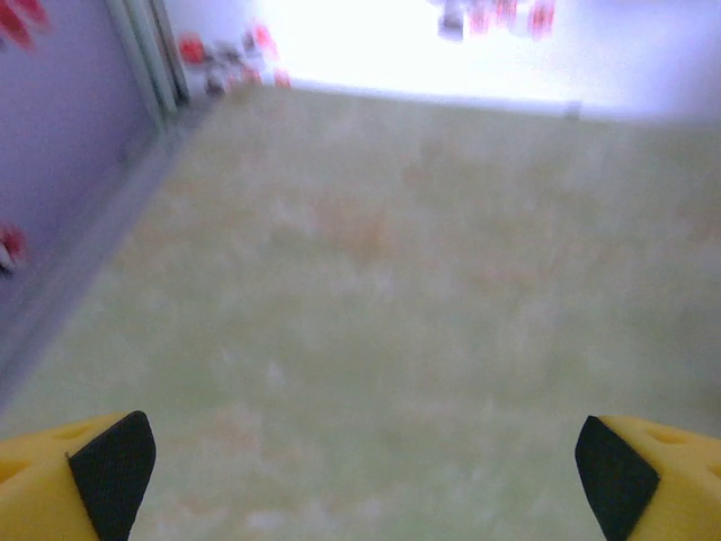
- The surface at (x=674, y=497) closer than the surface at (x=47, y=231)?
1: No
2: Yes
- 2: Yes
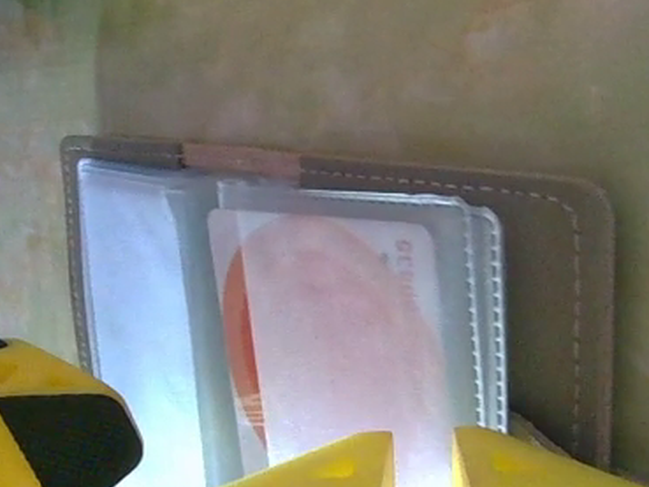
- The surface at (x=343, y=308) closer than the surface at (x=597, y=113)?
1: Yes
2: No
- 2: No
